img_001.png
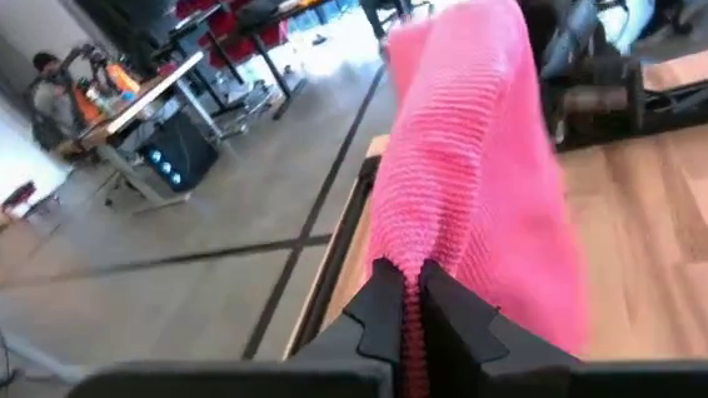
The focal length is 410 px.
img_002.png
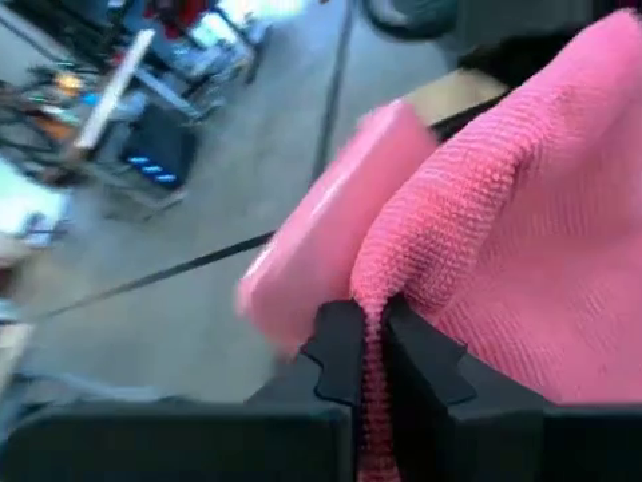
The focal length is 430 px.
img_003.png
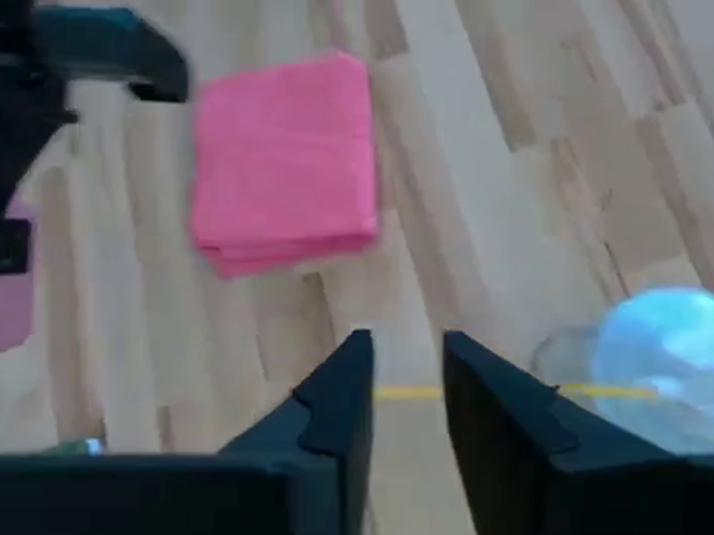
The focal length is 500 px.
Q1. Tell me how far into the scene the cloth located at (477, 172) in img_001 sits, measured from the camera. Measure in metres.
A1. About 0.11 m.

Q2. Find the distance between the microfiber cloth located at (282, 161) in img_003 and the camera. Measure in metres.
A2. The microfiber cloth located at (282, 161) in img_003 sits about 0.39 m away.

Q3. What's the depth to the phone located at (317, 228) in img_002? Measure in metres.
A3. Its depth is about 0.10 m.

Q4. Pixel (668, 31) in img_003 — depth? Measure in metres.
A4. Around 0.36 m.

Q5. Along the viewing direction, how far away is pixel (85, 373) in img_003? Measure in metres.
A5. I'd say 0.40 m.

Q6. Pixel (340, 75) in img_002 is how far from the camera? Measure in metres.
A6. 2.88 m.

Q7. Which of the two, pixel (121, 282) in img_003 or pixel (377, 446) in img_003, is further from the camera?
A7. Pixel (121, 282) in img_003, it's more distant.

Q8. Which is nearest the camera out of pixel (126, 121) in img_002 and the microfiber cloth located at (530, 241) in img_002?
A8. The microfiber cloth located at (530, 241) in img_002 sits closer.

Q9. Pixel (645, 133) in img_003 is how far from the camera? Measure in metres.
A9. I'd say 0.35 m.

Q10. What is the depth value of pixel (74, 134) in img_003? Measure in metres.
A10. I'd estimate 0.46 m.

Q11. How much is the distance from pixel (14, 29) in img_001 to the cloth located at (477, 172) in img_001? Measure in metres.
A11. approx 5.65 m

